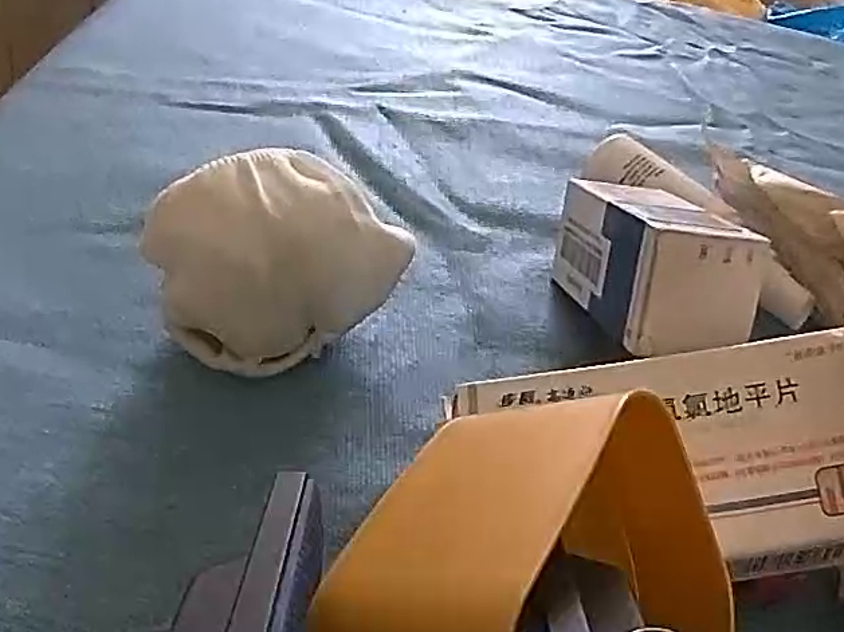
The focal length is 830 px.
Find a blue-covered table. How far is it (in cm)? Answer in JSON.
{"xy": [93, 142], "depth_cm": 31.3}
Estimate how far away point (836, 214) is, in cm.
25.6
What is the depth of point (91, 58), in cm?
38.0
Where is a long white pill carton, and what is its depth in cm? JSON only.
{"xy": [764, 464], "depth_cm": 15.9}
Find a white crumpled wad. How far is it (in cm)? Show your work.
Pixel: (267, 263)
Edge pixels: (180, 344), (343, 172)
Size in the image = sqrt((343 - 180)^2 + (344 - 172)^2) = 237 px
Physical size: about 6.3 cm
Depth = focal length * physical size / size in the image = 830 * 6.3 / 237 = 22.1 cm
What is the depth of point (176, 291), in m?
0.203
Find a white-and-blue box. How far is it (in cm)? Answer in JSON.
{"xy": [663, 263], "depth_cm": 20.0}
